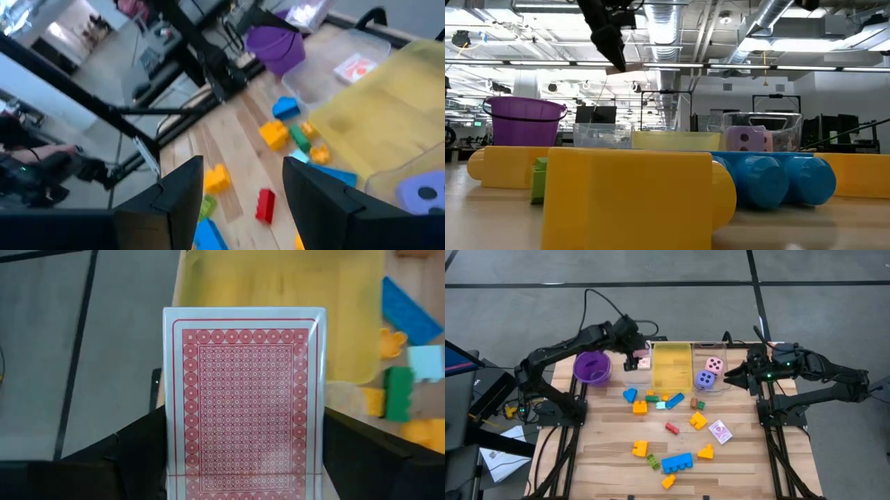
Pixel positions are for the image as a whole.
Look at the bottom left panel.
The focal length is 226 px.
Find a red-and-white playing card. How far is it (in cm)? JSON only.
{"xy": [242, 395], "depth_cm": 9.1}
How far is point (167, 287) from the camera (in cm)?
147.5
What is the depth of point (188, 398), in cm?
9.1
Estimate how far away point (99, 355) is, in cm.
159.8
